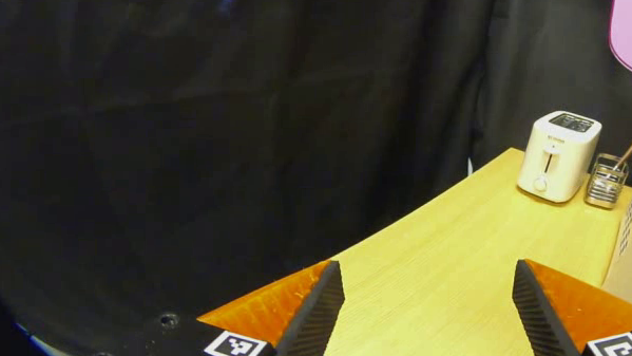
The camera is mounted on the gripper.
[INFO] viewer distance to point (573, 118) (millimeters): 517
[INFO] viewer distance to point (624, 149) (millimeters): 528
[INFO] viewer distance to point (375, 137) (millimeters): 655
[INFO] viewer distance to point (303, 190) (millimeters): 632
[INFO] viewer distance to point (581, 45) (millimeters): 532
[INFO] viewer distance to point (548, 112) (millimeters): 666
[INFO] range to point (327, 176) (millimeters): 644
